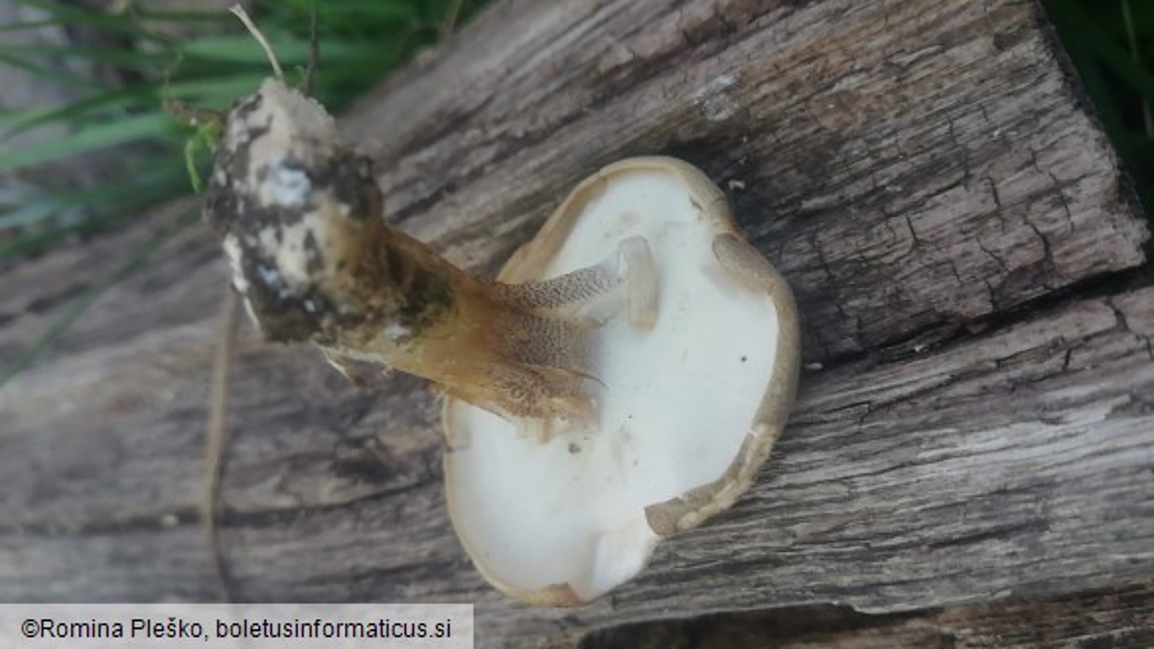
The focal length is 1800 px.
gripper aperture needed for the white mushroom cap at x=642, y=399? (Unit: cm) approximately 9.1 cm
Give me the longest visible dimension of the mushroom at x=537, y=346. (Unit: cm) approximately 12.4 cm
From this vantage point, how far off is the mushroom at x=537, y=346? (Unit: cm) approximately 36.4 cm
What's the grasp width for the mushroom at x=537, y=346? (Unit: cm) approximately 8.0 cm
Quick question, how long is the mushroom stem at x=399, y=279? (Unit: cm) approximately 7.9 cm
